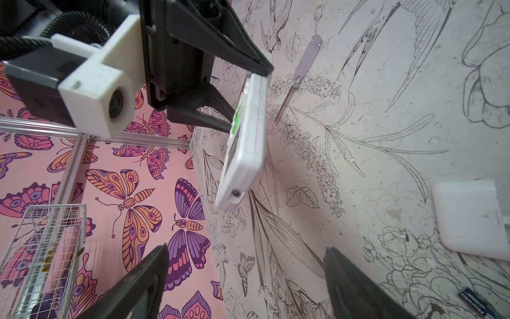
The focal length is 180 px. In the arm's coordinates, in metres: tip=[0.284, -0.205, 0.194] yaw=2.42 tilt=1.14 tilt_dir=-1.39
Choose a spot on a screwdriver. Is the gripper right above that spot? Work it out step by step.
Screwdriver: at (314, 44)
Where the gripper would land: (393, 218)
Gap right in the picture ≈ -0.074 m
Gap up in the picture ≈ 0.233 m
Picture right, in the arm's axes = (cos(yaw), sin(yaw)) = (cos(2.42), sin(2.42)) = (-0.751, 0.661)
Picture up, in the arm's axes = (-sin(yaw), cos(yaw)) = (-0.661, -0.751)
Move = gap right × picture right + gap up × picture up = -0.074 × (-0.751, 0.661) + 0.233 × (-0.661, -0.751) = (-0.098, -0.224) m
Goal = tip + move = (0.284, -0.205) + (-0.098, -0.224) = (0.186, -0.429) m
Distance to move = √((-0.098)² + (-0.224)²) = 0.244 m
Lined up (within 0.02 m)? 0.244 ≥ 0.02, so no
